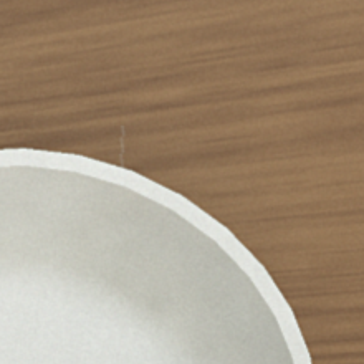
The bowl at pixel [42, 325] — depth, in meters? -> Roughly 0.128 m.
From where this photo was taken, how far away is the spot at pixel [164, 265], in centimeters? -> Estimated at 12.2 cm.
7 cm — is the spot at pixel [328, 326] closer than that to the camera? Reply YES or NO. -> NO
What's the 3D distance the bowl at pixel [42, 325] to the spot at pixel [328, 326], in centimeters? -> 6.7 cm or so.
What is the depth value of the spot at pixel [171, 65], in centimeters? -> 11.8 cm.
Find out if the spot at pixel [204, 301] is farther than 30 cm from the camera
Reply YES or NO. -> NO
